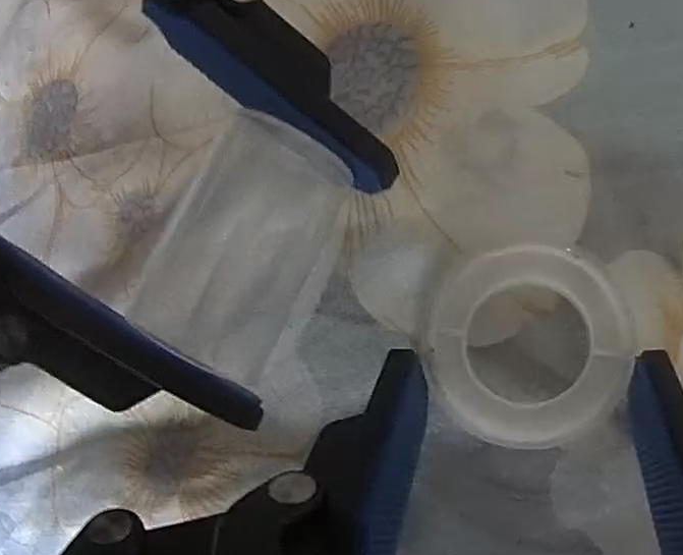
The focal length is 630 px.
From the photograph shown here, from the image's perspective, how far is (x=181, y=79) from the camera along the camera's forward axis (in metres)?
0.172

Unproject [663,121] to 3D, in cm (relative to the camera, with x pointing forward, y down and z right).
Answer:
(13.0, -3.6, 7.4)

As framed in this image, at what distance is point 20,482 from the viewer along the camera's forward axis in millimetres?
159

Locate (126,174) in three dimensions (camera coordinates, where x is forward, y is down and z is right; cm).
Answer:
(17.2, -2.7, -6.3)

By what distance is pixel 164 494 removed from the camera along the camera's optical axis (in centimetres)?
15.0

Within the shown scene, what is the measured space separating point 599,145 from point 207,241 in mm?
100

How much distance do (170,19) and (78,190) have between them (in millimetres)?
88

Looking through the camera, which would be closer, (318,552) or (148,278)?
(318,552)

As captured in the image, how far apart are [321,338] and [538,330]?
0.164 ft

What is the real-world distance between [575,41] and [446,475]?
4.28 inches

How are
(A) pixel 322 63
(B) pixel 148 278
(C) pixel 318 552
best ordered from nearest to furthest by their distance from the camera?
(C) pixel 318 552
(A) pixel 322 63
(B) pixel 148 278

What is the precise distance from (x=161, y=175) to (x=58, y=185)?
0.128ft

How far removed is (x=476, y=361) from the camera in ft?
0.438

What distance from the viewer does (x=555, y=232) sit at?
0.133m

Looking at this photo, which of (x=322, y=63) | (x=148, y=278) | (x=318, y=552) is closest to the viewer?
(x=318, y=552)

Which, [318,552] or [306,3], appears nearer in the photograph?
[318,552]

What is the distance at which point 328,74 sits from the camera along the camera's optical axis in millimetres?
124

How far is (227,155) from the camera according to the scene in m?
0.162

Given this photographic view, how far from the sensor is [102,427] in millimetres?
158

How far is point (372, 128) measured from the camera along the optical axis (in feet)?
0.499

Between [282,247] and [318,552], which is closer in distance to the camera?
[318,552]

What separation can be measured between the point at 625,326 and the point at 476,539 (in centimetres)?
5.6

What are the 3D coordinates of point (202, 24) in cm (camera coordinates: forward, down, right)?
(10.6, -4.4, -2.7)
